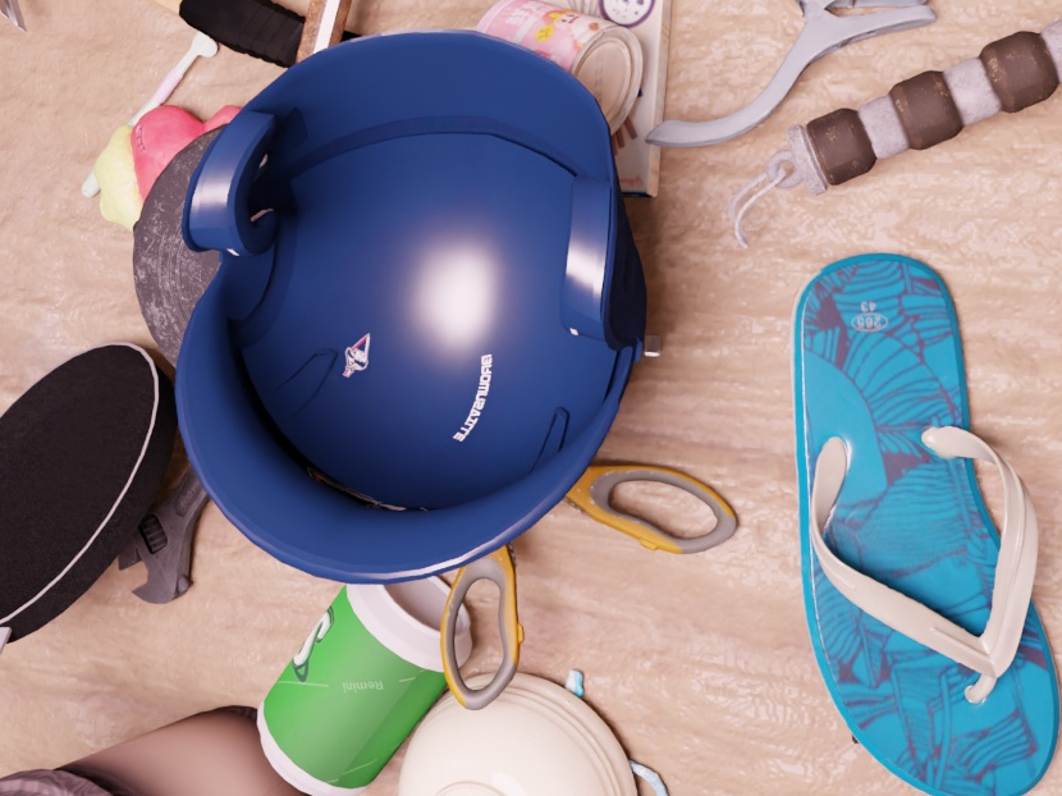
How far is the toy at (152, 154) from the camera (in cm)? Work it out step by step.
Edge pixels: (234, 105), (121, 226)
Actual size ≈ 11.5 cm
Size in pixels = √((234 - 121)² + (226 - 105)²) = 166 px
Focal length ≈ 1170 px
Depth = focal length · actual size / size in pixels = 1170 · 11.5 / 166 = 81.1 cm
